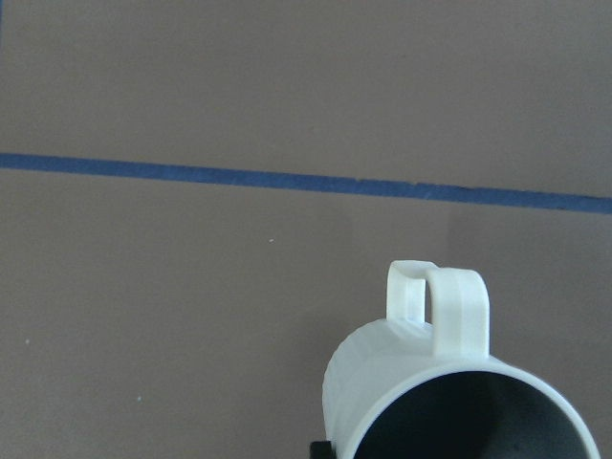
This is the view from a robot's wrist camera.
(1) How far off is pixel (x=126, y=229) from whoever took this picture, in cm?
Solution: 27.5
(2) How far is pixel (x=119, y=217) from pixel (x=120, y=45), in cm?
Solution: 10.7
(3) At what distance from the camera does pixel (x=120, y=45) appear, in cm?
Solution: 27.5
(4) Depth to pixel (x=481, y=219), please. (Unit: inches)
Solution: 10.4
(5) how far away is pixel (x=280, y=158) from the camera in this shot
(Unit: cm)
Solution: 27.1
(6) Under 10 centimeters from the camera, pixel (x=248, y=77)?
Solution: no
